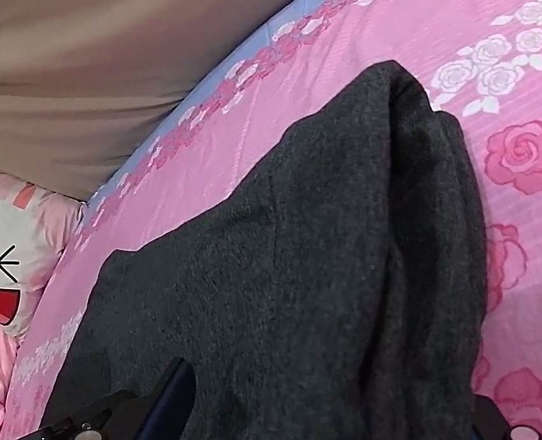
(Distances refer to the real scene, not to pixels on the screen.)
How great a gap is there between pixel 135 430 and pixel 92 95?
0.661 m

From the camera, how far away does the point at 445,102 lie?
17.9 centimetres

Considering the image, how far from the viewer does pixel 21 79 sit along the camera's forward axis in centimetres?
53.9

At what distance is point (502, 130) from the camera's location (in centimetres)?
14.3

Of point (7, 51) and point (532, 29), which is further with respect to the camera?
point (7, 51)

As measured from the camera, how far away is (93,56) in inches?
20.86

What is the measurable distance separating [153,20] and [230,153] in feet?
0.998

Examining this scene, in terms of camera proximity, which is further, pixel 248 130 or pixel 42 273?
pixel 42 273

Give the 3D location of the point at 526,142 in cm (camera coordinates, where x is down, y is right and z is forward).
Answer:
(-3.3, 10.1, 13.0)

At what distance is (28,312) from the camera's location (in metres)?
0.749

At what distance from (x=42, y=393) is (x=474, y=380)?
50.9cm

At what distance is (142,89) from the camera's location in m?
0.625

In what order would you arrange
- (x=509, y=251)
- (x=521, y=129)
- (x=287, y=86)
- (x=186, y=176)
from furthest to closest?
(x=186, y=176) > (x=287, y=86) > (x=521, y=129) > (x=509, y=251)

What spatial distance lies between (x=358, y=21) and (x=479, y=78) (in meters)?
0.188

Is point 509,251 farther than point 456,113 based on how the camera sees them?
No

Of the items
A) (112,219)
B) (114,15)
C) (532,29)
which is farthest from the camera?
(112,219)

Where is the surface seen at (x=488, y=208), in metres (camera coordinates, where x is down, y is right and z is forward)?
(-0.006, 0.080, 0.130)

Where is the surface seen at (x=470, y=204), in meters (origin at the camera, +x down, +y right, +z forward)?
(-0.007, 0.070, 0.125)

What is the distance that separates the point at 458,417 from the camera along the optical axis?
0.253 feet

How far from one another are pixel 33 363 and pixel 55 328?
10.1 cm

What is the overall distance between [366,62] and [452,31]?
0.070 metres

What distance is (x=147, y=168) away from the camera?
567mm

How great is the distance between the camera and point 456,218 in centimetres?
11.6
